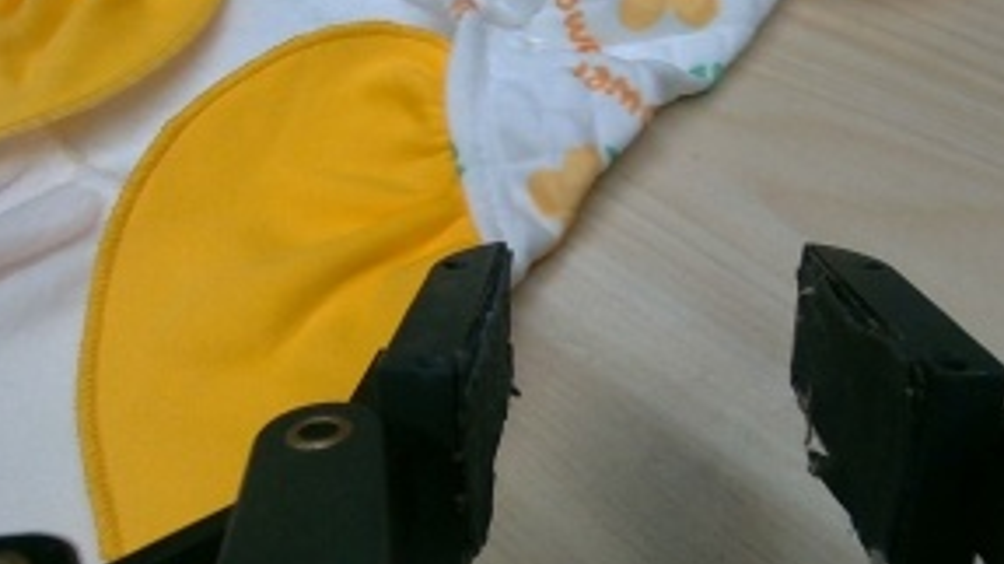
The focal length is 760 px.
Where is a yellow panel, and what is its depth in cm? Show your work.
Position in the image: (267, 236)
Opposite edges: (85, 467), (441, 39)
Span in pixels = sqrt((441 - 85)**2 + (467 - 39)**2) = 557 px
True span ~ 11.1 cm
Depth = focal length * true span / span in pixels = 760 * 11.1 / 557 = 15.1 cm
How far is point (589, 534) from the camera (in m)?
0.126
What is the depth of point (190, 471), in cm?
12.2
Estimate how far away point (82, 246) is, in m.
0.162
